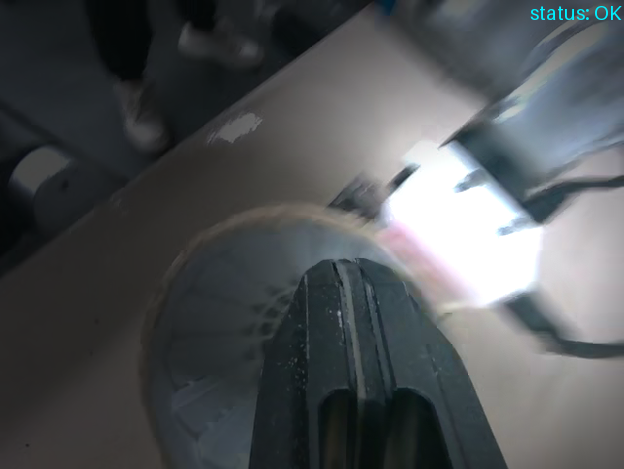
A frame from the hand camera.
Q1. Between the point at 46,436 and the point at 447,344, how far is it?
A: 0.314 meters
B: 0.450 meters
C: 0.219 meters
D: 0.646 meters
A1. C: 0.219 meters

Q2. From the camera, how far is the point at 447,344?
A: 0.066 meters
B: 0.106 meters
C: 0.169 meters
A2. A: 0.066 meters

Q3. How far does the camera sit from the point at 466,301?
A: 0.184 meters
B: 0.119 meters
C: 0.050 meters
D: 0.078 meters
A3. B: 0.119 meters

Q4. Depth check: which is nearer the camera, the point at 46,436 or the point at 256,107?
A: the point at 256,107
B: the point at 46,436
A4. B: the point at 46,436

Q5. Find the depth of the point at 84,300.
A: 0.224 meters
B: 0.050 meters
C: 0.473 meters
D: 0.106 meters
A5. A: 0.224 meters

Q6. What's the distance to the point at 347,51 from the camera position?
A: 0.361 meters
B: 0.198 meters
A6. A: 0.361 meters

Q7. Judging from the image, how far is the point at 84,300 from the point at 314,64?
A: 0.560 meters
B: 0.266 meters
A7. B: 0.266 meters

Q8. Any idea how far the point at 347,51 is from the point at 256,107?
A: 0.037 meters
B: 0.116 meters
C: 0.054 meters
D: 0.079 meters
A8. B: 0.116 meters

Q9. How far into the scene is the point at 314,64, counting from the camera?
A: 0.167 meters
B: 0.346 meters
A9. B: 0.346 meters

